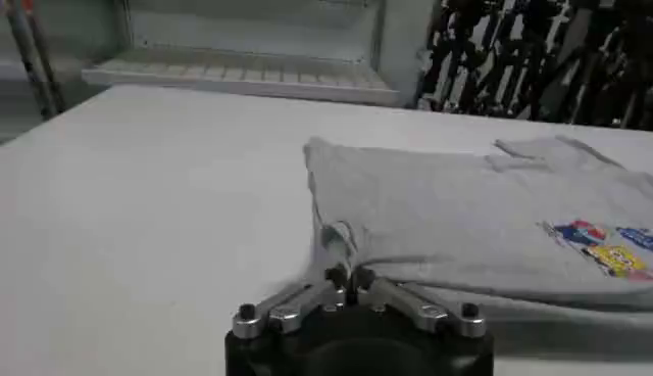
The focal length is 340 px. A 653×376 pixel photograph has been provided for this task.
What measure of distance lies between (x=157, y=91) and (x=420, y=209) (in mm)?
552

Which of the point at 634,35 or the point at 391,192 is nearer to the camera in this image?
the point at 391,192

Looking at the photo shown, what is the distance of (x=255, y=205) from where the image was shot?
364mm

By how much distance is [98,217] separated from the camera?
0.320 metres

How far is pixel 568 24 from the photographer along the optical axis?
1.345 m

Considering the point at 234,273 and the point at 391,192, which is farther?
the point at 391,192

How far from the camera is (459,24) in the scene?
1137 millimetres

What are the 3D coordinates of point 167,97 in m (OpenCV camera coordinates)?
(-0.298, -0.177, 0.625)

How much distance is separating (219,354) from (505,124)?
707 mm

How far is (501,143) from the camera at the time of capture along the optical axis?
594mm

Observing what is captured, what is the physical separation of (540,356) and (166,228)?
0.323 metres

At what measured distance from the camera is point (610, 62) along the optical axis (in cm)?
126.2

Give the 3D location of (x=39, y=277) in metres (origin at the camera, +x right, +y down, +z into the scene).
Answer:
(-0.220, 0.065, 0.256)

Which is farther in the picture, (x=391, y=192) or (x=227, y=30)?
(x=227, y=30)

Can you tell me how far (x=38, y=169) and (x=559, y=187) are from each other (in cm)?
66.2

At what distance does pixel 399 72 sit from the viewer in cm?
137.8

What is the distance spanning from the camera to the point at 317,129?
56.8cm
